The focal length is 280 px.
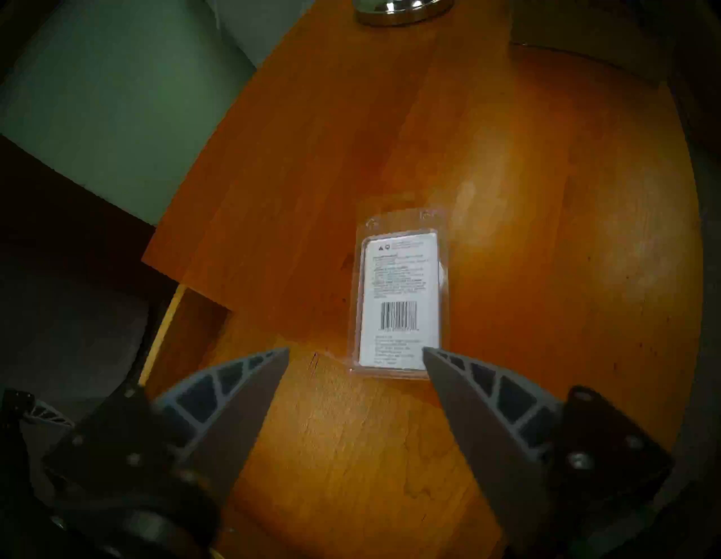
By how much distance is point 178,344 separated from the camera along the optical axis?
324mm

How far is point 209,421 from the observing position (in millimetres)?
64

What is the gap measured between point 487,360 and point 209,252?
0.926ft

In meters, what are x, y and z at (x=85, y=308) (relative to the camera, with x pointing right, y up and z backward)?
(-0.923, -0.105, -0.780)

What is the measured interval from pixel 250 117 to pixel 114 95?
1.495 feet

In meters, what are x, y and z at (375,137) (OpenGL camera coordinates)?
(0.020, 0.141, -0.269)

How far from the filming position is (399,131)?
0.263m

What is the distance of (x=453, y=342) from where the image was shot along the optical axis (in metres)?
0.193

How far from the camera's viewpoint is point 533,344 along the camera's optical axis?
0.580 ft

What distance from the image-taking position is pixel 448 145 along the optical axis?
0.243 meters

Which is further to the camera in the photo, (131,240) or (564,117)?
(131,240)

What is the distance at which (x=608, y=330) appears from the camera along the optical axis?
16.4cm

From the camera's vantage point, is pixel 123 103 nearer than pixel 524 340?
No

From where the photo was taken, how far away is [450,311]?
0.655 ft

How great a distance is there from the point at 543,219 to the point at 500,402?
0.579 ft

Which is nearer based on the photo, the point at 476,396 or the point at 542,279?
the point at 476,396

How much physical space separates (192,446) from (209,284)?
24.7 cm

